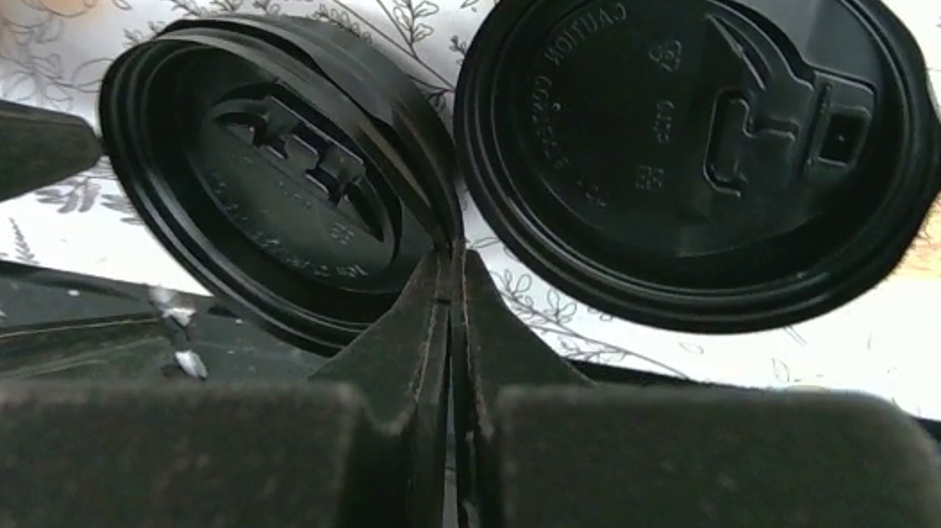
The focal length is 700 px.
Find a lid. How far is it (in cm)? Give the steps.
Location: (702, 140)
Edge pixels: (474, 197), (924, 63)
Size in the image = √((924 − 474)² + (197 − 63)²) = 470 px
Actual size ≈ 9.5 cm
Depth = focal length × actual size / size in the image = 700 × 9.5 / 470 = 14.1 cm
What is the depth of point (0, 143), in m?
0.152
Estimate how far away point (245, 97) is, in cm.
15.8
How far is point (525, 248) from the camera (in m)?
0.169
